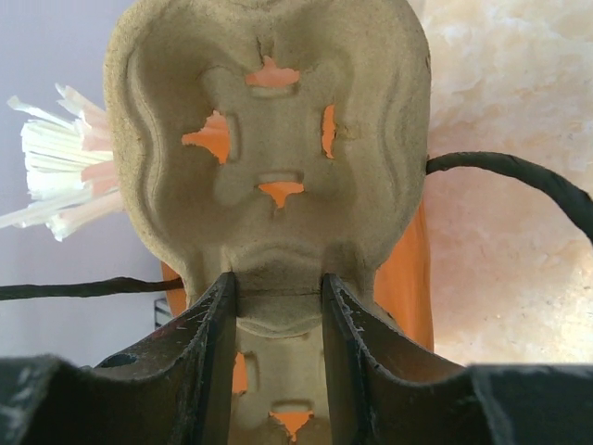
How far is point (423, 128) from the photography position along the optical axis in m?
0.136

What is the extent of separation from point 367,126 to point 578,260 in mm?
261

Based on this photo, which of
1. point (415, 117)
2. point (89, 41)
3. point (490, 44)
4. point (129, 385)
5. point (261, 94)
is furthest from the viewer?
point (89, 41)

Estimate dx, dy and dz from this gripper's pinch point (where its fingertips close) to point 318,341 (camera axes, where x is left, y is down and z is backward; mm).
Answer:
(-15, 30, -26)

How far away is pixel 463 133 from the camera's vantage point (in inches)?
13.87

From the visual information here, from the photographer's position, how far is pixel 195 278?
14.5 centimetres

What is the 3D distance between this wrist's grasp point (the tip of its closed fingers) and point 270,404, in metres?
0.065

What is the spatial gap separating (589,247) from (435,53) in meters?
0.205

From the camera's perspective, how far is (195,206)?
0.154 metres

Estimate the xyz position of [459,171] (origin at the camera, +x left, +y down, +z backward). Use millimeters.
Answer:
(-145, -45, -358)

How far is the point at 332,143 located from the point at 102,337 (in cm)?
63.5

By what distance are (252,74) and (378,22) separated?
53 millimetres

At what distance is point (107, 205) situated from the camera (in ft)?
1.352

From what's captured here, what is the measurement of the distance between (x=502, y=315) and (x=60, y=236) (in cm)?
42.1

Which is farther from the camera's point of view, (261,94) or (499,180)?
(499,180)

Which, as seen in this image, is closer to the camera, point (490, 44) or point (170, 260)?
point (170, 260)

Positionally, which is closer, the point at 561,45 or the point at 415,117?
the point at 415,117

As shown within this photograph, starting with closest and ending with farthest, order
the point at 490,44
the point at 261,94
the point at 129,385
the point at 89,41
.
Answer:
the point at 129,385 → the point at 261,94 → the point at 490,44 → the point at 89,41

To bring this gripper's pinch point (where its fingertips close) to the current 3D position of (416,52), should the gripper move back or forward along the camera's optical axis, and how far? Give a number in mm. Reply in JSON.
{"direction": "back", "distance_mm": 20}

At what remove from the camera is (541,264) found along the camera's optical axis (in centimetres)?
32.2

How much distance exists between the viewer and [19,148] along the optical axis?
54.1 centimetres

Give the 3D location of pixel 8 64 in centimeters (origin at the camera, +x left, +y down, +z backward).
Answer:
(38.1, -20.9, -52.2)

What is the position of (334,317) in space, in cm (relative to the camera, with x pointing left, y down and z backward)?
(-1.0, 2.5, -10.4)

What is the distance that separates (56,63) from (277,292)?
0.591 m

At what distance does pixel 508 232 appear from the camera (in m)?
0.336

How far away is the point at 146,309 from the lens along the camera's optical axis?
0.715 metres

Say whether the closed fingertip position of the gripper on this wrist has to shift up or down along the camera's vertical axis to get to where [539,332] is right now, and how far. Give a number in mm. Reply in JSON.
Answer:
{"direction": "down", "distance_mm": 69}
